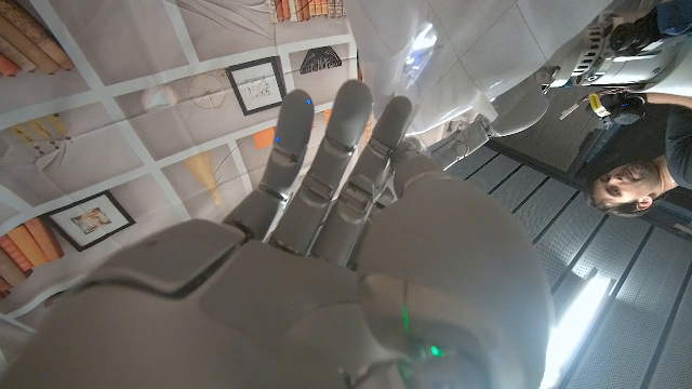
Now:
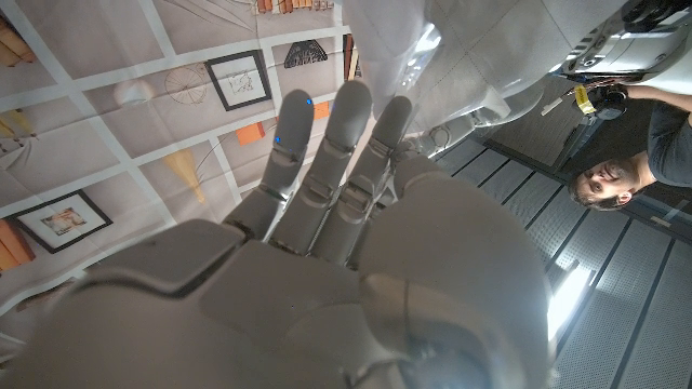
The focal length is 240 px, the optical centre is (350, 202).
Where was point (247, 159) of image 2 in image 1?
[262, 162]
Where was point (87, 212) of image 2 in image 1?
[112, 212]
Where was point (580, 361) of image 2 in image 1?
[600, 374]
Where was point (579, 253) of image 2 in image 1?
[597, 260]
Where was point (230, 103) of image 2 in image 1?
[249, 107]
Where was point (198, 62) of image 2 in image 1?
[219, 68]
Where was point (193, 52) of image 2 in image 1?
[215, 59]
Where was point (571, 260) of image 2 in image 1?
[589, 268]
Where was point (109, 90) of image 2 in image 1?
[138, 95]
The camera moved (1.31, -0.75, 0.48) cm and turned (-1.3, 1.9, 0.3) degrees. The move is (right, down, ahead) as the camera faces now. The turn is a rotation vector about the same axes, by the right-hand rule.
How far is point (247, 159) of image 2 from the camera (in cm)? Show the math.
Same point in image 1: (262, 162)
Lens distortion: small
Without the rotation = (262, 162) rotated by (1.3, -1.9, -0.3) degrees = (252, 156)
Shift in x = 252 − 247 = 5 px, too small to triangulate
Depth by eye ≈ 61.8 cm
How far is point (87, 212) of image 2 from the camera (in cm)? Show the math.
Same point in image 1: (112, 212)
Lens distortion: small
Without the rotation = (112, 212) rotated by (1.3, -1.9, -0.3) degrees = (96, 208)
Shift in x = 96 − 87 = 9 px, too small to triangulate
Depth by eye ≈ 48.1 cm
